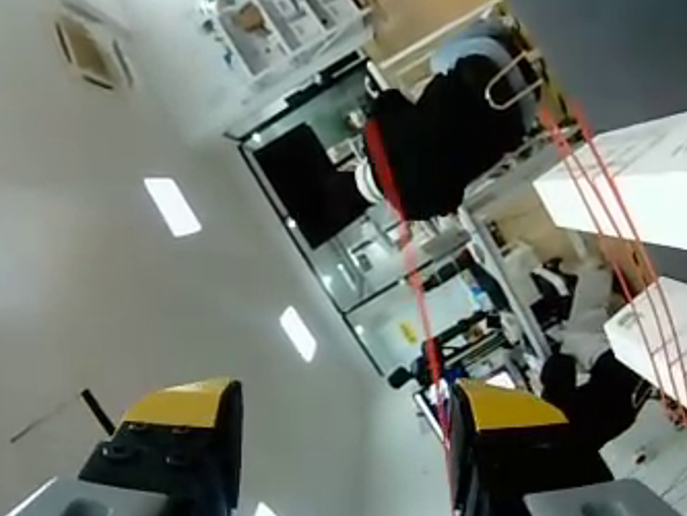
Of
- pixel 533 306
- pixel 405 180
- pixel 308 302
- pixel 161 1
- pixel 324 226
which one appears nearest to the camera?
pixel 405 180

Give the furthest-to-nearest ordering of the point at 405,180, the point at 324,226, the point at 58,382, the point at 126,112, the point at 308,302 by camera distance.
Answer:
the point at 308,302
the point at 126,112
the point at 324,226
the point at 58,382
the point at 405,180

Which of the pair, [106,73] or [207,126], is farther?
[207,126]

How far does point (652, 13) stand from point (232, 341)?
3577 millimetres

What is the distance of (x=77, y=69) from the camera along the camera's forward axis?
298.9cm

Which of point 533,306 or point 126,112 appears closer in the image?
point 533,306

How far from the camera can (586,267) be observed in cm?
216.4

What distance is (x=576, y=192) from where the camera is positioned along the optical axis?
36.6 cm

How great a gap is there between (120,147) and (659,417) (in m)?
4.710

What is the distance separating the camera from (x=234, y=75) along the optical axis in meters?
4.521

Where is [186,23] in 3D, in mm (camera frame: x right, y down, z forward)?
(-1877, -2701, 4346)

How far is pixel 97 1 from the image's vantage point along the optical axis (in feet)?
12.364

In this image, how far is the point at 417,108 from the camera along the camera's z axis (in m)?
1.399

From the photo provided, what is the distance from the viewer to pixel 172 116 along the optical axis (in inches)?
184.84

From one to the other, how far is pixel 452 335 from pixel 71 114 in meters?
3.492

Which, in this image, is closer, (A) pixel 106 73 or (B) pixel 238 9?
(A) pixel 106 73

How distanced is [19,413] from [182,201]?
2.945 metres

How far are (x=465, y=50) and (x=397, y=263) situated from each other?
5.055 m

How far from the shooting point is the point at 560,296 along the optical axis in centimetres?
297.6

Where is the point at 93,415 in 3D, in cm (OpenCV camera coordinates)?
(-116.4, 78.6, 172.2)

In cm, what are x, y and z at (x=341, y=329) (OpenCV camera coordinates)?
(-3.1, 106.9, 647.2)

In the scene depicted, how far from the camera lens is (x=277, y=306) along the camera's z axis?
16.052 feet

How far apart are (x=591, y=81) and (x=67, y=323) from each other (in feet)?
7.537
